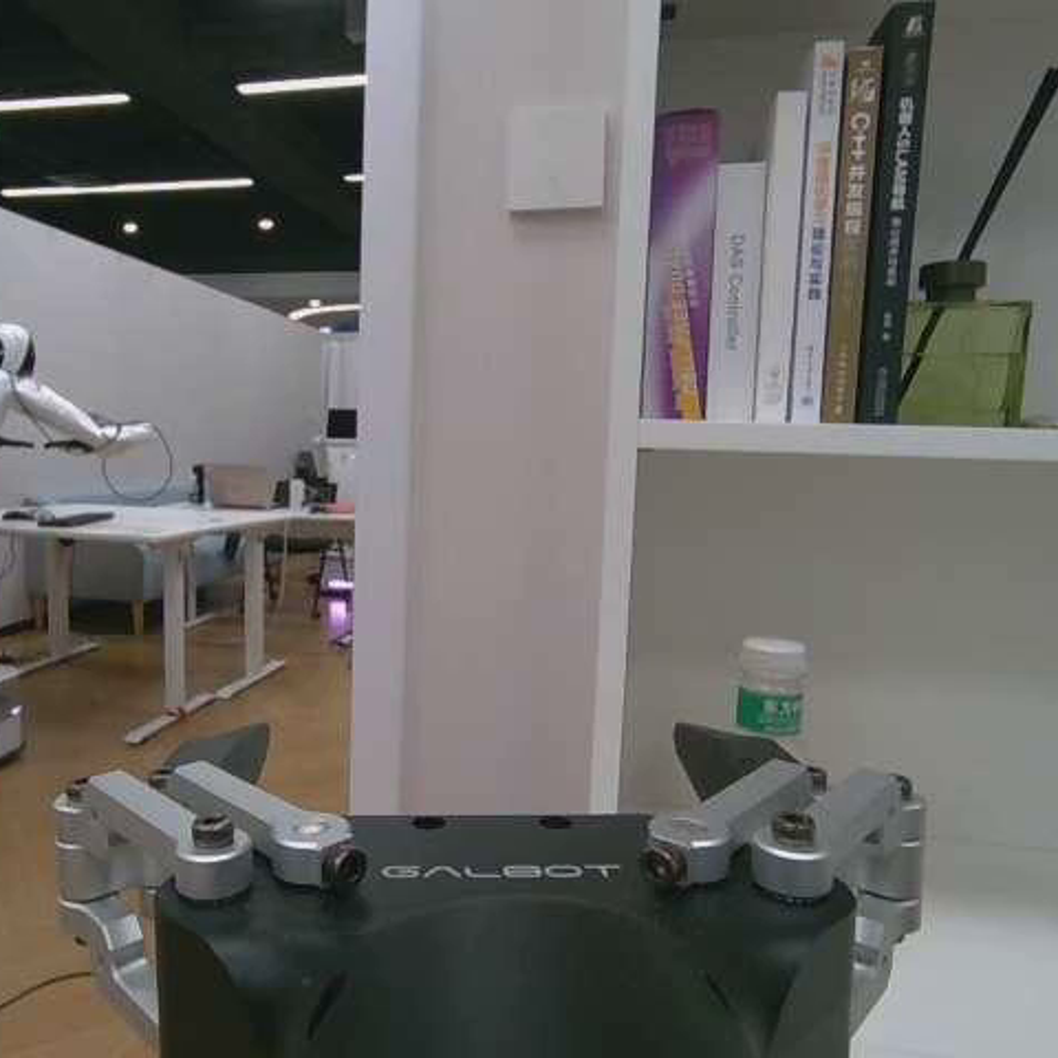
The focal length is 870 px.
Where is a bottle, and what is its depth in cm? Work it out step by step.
Location: (770, 662)
Edge pixels: (737, 697), (803, 699)
Size in the image = √((803 - 737)² + (699 - 697)²) = 66 px
Real size ≈ 4.0 cm
Distance = focal length · real size / size in the image = 870 · 4.0 / 66 = 52.7 cm
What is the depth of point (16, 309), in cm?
436.4
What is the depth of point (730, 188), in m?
0.56
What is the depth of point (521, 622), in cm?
81.8
